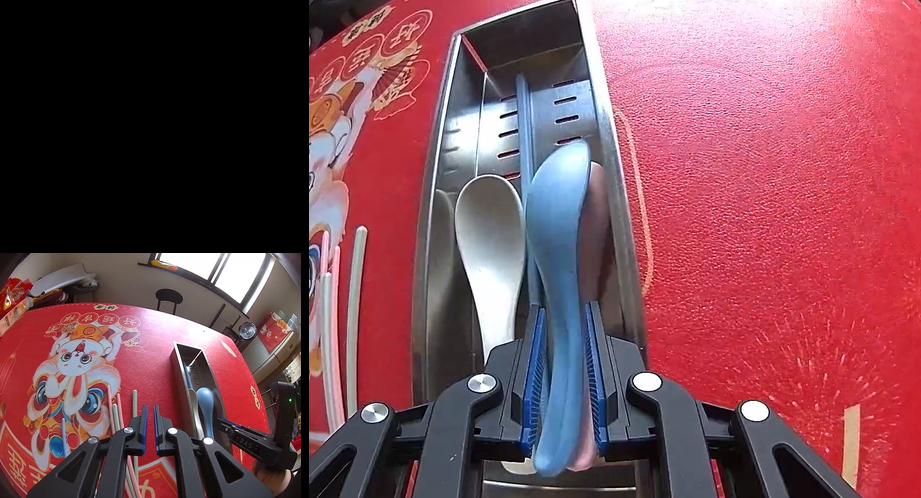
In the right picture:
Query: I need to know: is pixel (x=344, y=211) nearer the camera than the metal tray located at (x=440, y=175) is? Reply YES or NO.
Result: NO
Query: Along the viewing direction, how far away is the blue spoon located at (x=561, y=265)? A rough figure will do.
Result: 13 centimetres
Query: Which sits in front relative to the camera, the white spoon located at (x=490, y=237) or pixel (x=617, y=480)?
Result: pixel (x=617, y=480)
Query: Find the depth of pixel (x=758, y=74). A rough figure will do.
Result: 19 centimetres
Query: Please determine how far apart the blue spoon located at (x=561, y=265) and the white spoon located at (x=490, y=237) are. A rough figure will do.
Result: 6 centimetres
